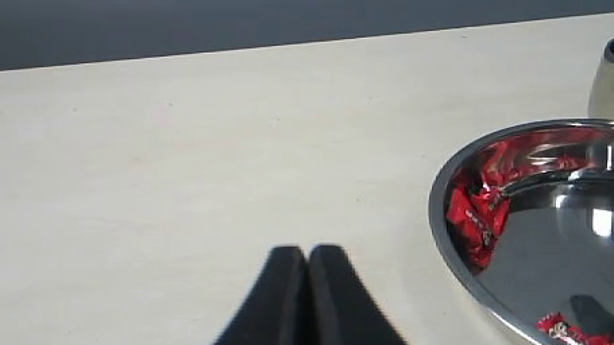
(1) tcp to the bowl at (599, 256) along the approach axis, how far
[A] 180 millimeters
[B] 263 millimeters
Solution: [B] 263 millimeters
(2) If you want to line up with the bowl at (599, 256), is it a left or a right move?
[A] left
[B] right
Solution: [B] right
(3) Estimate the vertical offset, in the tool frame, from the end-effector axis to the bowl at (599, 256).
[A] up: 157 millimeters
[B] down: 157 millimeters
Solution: [B] down: 157 millimeters
